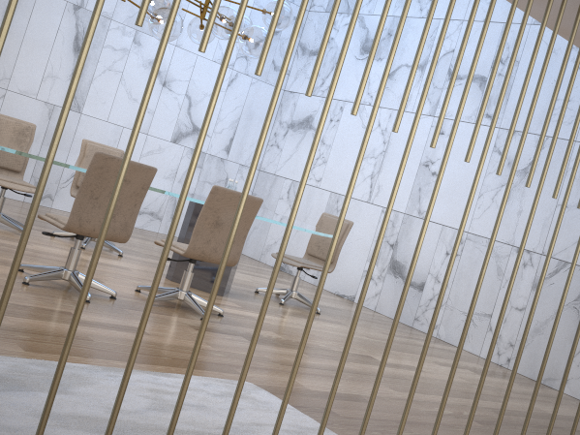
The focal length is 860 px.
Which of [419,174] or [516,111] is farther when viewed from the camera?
[419,174]

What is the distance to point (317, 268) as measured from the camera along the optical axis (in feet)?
28.8

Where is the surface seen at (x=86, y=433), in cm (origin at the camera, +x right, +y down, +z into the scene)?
(-77, 82, 333)

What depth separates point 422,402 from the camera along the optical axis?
597 centimetres

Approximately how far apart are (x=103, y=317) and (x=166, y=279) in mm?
2401

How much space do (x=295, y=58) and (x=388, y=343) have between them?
9565 mm

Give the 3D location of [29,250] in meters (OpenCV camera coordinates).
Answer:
(-2.16, 0.27, 7.19)

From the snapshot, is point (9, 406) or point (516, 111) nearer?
point (9, 406)

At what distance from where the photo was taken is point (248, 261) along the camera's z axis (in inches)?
470

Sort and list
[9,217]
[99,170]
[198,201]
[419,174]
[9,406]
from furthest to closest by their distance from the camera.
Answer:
[419,174] > [9,217] > [198,201] > [99,170] > [9,406]

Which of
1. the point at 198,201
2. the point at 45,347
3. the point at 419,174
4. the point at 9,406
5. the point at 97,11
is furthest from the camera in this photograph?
the point at 419,174

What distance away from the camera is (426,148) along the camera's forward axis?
34.4 feet

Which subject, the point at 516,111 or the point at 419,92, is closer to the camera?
the point at 516,111

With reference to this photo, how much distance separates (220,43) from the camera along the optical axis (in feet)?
38.9

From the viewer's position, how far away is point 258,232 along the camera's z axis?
41.1ft

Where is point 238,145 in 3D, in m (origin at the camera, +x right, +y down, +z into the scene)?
(-0.75, -1.04, 12.46)

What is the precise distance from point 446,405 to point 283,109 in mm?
7271

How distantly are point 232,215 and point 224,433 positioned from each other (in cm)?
348

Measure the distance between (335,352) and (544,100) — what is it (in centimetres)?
422

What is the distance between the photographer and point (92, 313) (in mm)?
5542

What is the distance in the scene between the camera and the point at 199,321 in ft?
21.0

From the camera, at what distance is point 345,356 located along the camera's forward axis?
3.44 m

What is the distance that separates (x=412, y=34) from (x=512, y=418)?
6032 mm
